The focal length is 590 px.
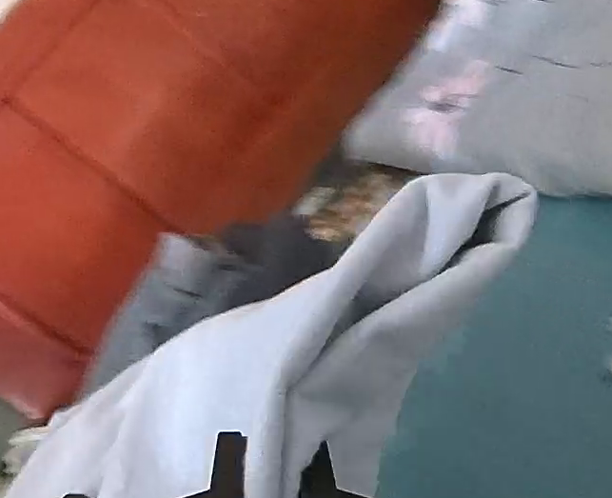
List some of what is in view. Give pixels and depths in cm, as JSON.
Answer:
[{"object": "red-brown headboard", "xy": [151, 72], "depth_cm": 96.3}]

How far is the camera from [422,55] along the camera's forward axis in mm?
884

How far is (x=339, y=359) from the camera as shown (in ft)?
0.39

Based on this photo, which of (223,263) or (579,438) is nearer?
(579,438)

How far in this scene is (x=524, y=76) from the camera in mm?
622

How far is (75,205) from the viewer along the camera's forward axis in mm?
932

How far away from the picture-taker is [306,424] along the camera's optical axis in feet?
0.37

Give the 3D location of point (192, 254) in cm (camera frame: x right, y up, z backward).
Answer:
(-10.3, -0.5, -52.5)

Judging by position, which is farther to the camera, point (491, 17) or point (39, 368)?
point (39, 368)

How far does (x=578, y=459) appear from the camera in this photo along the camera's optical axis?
36.9cm

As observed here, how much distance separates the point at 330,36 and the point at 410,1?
21.2cm

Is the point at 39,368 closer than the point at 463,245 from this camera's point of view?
No

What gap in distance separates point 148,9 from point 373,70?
44.2 centimetres

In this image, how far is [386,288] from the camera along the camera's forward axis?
0.13 m

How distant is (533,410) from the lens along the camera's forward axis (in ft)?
1.41

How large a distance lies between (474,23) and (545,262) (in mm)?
437

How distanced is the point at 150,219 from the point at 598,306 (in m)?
0.75

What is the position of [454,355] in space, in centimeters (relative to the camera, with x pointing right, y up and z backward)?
(14.3, -10.0, -54.0)
